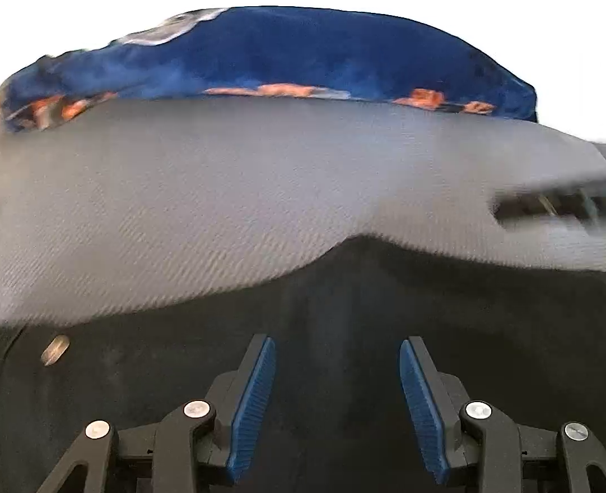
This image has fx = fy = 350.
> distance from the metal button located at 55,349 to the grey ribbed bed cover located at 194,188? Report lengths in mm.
Somewhere around 188 millimeters.
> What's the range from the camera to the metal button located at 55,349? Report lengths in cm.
It's about 13.6 centimeters away.
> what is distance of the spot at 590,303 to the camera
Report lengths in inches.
Looks like 9.1 inches.
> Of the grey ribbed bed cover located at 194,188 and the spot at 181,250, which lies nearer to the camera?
The spot at 181,250 is nearer.
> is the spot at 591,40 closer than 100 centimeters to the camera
Yes
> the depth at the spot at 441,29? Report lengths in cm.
Close to 41.6 centimeters.
